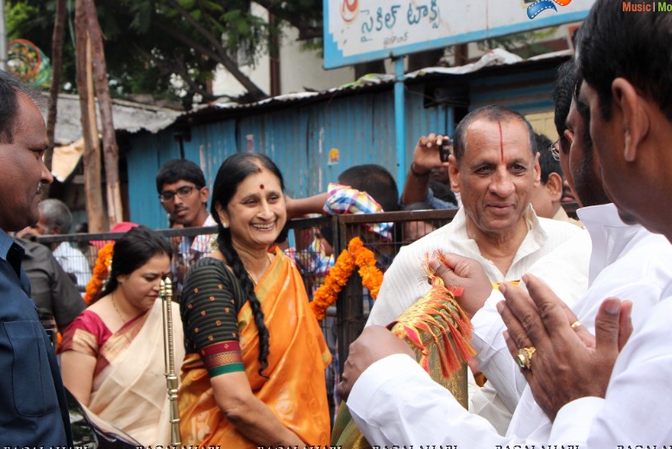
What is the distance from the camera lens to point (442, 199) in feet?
17.8

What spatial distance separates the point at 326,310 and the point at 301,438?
137 cm

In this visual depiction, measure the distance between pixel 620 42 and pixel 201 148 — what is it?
10.4 m

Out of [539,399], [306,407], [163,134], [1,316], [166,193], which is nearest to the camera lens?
[539,399]

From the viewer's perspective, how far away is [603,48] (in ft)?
3.70

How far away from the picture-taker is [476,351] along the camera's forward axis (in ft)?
6.46

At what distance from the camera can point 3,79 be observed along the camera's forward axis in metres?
1.89

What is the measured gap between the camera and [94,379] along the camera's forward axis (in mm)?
3564

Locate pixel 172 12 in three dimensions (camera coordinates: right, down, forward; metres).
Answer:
(-2.97, -3.85, 13.61)

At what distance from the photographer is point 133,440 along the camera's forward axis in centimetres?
244

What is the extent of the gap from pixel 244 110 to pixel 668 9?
9.42 meters

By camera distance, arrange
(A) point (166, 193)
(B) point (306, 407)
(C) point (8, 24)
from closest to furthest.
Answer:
(B) point (306, 407), (A) point (166, 193), (C) point (8, 24)

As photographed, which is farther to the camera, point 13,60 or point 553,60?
point 13,60

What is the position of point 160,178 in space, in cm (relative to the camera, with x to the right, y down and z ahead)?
(-132, -35, 560)

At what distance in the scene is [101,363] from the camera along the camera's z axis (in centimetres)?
357

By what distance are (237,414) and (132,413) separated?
93 cm

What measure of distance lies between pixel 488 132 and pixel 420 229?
1.12m

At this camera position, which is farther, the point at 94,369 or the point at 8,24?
the point at 8,24

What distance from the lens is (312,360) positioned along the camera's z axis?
3.38 metres

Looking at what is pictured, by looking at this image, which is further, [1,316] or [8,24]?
[8,24]

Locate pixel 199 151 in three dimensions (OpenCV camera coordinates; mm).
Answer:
(-2052, -1096, 11216)

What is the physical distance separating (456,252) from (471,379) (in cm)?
79

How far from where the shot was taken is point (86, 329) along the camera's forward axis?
3.57 metres
